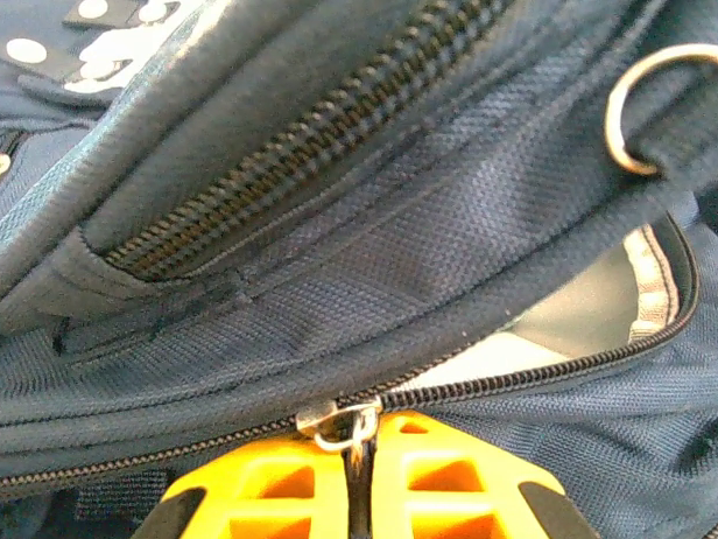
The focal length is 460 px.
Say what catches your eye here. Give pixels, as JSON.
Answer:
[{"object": "metal ring", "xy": [638, 109]}]

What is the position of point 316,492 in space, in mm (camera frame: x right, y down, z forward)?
(-6, 31, 63)

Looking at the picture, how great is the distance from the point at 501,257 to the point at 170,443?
0.221 ft

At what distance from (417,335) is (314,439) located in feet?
0.082

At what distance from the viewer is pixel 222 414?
0.077 meters

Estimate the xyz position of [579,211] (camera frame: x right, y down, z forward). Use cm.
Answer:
(3.3, -0.9, 6.8)

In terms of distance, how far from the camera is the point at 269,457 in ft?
0.235

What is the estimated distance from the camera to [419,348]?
0.234ft

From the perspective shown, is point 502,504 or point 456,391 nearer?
point 502,504

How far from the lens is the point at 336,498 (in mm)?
61

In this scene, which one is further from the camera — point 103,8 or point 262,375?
point 103,8

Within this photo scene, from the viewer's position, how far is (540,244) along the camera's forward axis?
0.069 metres

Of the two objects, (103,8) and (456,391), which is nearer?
(456,391)

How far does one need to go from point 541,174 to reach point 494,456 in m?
0.043

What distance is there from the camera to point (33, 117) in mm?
179

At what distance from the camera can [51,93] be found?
0.596 feet

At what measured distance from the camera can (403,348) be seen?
7.2 centimetres

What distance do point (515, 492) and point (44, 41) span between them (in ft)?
0.905
